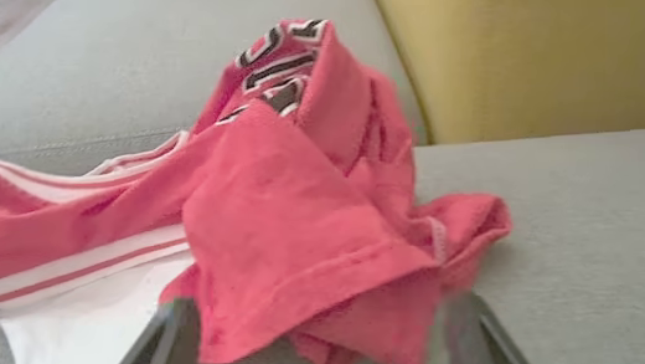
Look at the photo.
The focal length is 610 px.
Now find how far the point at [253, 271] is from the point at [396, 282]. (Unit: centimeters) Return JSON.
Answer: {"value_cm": 5.6}
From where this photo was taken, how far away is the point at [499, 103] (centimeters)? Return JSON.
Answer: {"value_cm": 55.2}
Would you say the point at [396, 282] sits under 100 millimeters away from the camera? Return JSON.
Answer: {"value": false}
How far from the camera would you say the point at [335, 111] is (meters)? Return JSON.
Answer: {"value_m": 0.281}
